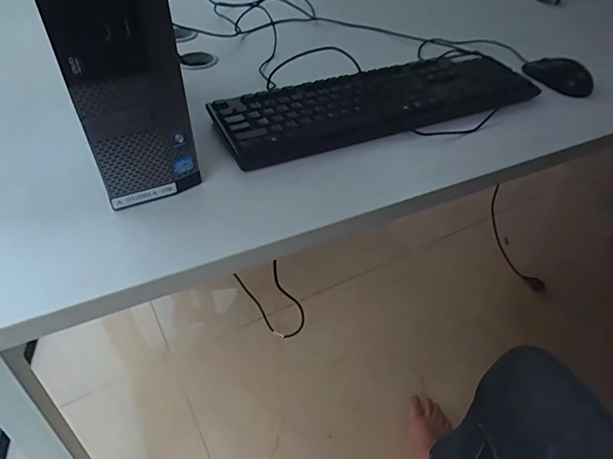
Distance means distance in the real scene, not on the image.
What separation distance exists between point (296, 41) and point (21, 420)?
0.717m

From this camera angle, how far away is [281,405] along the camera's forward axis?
1064mm

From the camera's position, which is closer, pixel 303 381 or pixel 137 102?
pixel 137 102

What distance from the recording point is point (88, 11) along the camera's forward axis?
0.319 meters

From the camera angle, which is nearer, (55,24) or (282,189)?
(55,24)

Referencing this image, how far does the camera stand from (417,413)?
101.6 centimetres

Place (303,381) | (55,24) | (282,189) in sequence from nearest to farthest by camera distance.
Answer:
(55,24) < (282,189) < (303,381)

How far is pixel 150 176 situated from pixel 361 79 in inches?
12.44

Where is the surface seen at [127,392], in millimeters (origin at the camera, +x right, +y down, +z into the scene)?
(-469, 426, 1143)

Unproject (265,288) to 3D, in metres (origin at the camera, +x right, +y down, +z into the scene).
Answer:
(-0.116, 0.166, 1.236)

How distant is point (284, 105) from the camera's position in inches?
21.73

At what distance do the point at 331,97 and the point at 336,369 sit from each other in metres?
0.798

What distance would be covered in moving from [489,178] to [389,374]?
79.6 centimetres

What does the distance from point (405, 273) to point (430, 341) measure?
201 millimetres

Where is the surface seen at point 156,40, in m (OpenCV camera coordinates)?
(-0.124, -0.156, 0.359)

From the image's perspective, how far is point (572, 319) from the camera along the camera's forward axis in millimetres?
1235

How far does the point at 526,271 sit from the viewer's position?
1.487 m

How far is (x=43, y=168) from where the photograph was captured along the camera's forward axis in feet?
1.482

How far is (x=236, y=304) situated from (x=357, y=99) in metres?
0.761

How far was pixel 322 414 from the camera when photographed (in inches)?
41.64

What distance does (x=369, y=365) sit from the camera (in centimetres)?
116.5

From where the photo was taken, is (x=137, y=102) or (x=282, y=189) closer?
(x=137, y=102)

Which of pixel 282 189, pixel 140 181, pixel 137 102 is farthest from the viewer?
pixel 282 189
